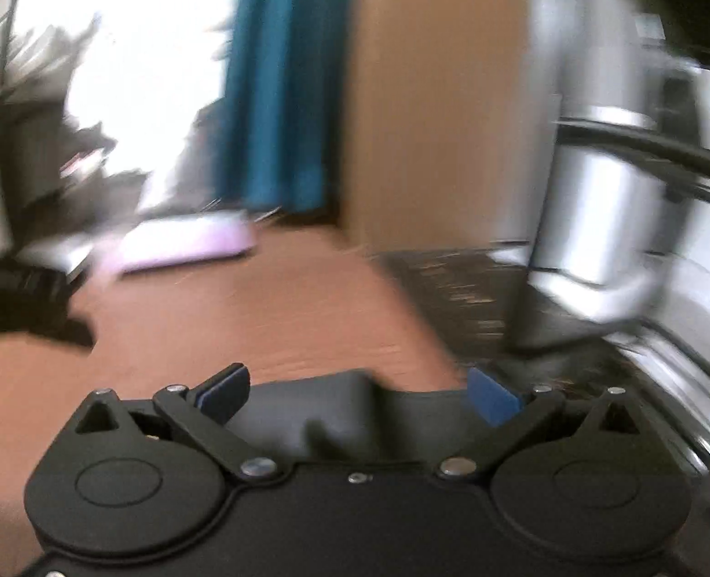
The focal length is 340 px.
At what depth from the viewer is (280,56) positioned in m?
0.530

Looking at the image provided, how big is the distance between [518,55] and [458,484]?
0.739 m

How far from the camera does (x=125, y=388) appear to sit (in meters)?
0.260

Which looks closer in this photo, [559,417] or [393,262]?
[559,417]

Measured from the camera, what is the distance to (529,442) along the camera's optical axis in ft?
0.212

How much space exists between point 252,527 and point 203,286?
1.480 feet

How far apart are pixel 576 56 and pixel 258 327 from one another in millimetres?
875

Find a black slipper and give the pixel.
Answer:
[339, 414]

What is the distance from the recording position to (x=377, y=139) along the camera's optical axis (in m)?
0.518

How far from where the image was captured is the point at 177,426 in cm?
6.8

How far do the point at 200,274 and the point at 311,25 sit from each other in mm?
474

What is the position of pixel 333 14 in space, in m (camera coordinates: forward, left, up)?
(0.476, 0.041, 0.504)

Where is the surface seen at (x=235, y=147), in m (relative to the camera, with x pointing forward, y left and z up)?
(0.663, 0.260, 0.306)

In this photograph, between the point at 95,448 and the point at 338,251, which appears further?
the point at 338,251

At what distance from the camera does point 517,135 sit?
57.5cm

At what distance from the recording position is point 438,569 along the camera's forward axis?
33mm

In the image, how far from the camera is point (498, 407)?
0.099 m

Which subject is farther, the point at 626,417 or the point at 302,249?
the point at 302,249
